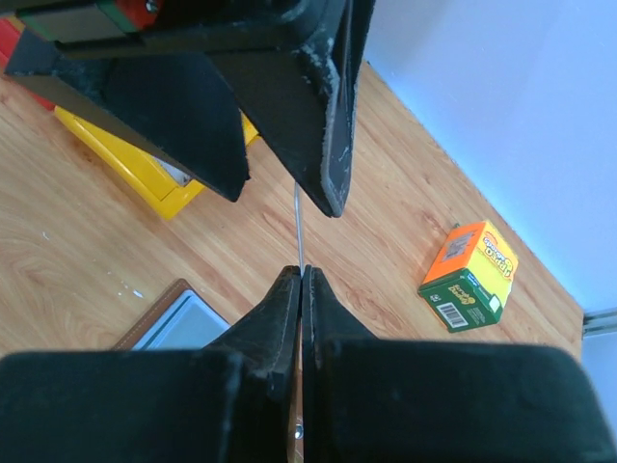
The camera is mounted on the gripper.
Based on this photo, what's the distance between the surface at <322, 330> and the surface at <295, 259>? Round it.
34 cm
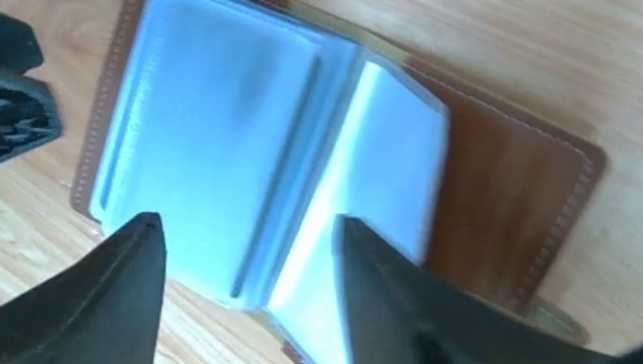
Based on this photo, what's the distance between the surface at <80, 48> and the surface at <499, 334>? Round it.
20 cm
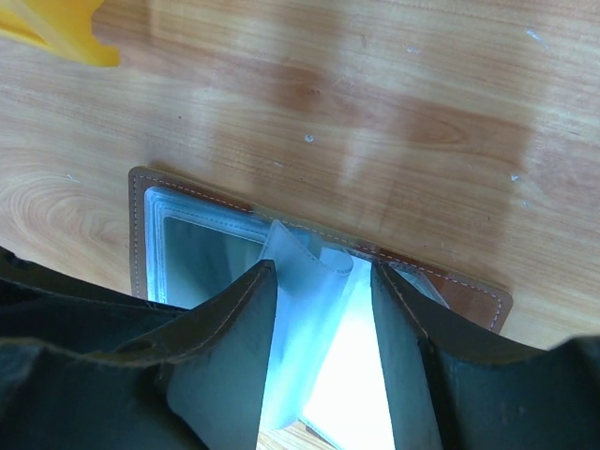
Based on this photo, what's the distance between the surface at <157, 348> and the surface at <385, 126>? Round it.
10 cm
